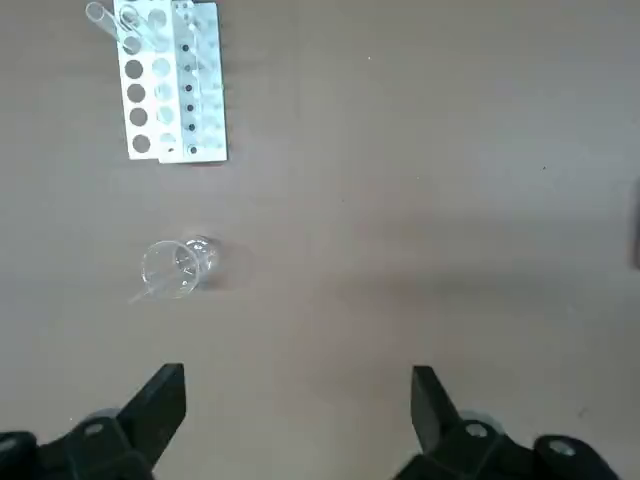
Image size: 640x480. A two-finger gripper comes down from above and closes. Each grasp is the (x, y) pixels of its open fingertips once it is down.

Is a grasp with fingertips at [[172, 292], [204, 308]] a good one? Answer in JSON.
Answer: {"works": false, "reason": "slips"}

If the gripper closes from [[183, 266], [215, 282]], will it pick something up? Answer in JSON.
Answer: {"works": true}

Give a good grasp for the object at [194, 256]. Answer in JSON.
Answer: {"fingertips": [[188, 271], [208, 277]]}

